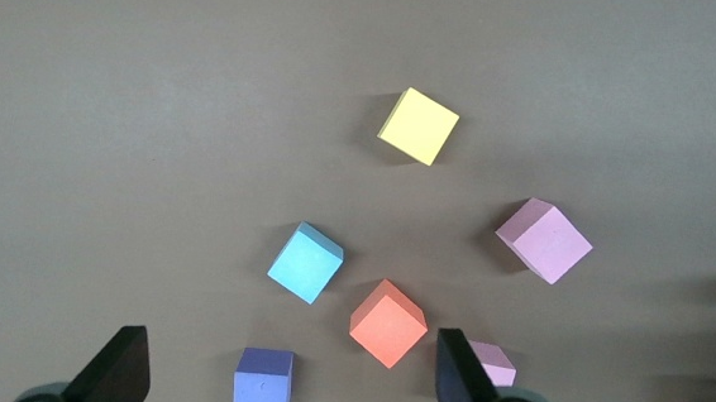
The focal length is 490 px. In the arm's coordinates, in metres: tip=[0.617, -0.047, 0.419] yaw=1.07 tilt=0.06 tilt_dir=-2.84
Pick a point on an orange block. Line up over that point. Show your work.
Orange block: pixel (387, 324)
Going straight down, the gripper lands at: (330, 206)
Gap right in the image: about 0.062 m
Gap up in the image: about -0.123 m
Image right, in the arm's axes = (cos(yaw), sin(yaw)) = (cos(1.07), sin(1.07)) = (0.480, 0.877)
Image up, in the arm's axes = (-sin(yaw), cos(yaw)) = (-0.877, 0.480)
Move = gap right * image right + gap up * image up = 0.062 * (0.480, 0.877) + (-0.123) * (-0.877, 0.480) = (0.138, -0.005) m
Goal = tip + move = (0.617, -0.047) + (0.138, -0.005) = (0.755, -0.052) m
Length of the move = sqrt(0.138^2 + (-0.005)^2) = 0.138 m
Lined up before moving (within 0.02 m)? 0.138 >= 0.02, so no
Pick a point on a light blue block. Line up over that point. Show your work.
Light blue block: pixel (311, 257)
Going straight down, the gripper lands at: (330, 206)
Gap right in the image: about -0.019 m
Gap up in the image: about -0.048 m
Image right, in the arm's axes = (cos(yaw), sin(yaw)) = (cos(1.07), sin(1.07)) = (0.480, 0.877)
Image up, in the arm's axes = (-sin(yaw), cos(yaw)) = (-0.877, 0.480)
Move = gap right * image right + gap up * image up = -0.019 * (0.480, 0.877) + (-0.048) * (-0.877, 0.480) = (0.033, -0.040) m
Goal = tip + move = (0.617, -0.047) + (0.033, -0.040) = (0.650, -0.087) m
Length of the move = sqrt(0.033^2 + (-0.040)^2) = 0.052 m
Lined up before moving (within 0.02 m)? 0.052 >= 0.02, so no
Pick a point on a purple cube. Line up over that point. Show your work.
Purple cube: pixel (263, 373)
Going straight down, the gripper lands at: (330, 206)
Gap right in the image: about -0.077 m
Gap up in the image: about -0.182 m
Image right, in the arm's axes = (cos(yaw), sin(yaw)) = (cos(1.07), sin(1.07)) = (0.480, 0.877)
Image up, in the arm's axes = (-sin(yaw), cos(yaw)) = (-0.877, 0.480)
Move = gap right * image right + gap up * image up = -0.077 * (0.480, 0.877) + (-0.182) * (-0.877, 0.480) = (0.123, -0.155) m
Goal = tip + move = (0.617, -0.047) + (0.123, -0.155) = (0.740, -0.202) m
Length of the move = sqrt(0.123^2 + (-0.155)^2) = 0.198 m
Lined up before moving (within 0.02 m)? 0.198 >= 0.02, so no
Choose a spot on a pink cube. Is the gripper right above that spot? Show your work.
Pink cube: pixel (500, 368)
Going straight down, the gripper lands at: (330, 206)
Gap right in the image: about 0.185 m
Gap up in the image: about -0.175 m
Image right, in the arm's axes = (cos(yaw), sin(yaw)) = (cos(1.07), sin(1.07)) = (0.480, 0.877)
Image up, in the arm's axes = (-sin(yaw), cos(yaw)) = (-0.877, 0.480)
Move = gap right * image right + gap up * image up = 0.185 * (0.480, 0.877) + (-0.175) * (-0.877, 0.480) = (0.242, 0.078) m
Goal = tip + move = (0.617, -0.047) + (0.242, 0.078) = (0.859, 0.031) m
Length of the move = sqrt(0.242^2 + 0.078^2) = 0.254 m
Lined up (within 0.02 m)? 0.254 >= 0.02, so no
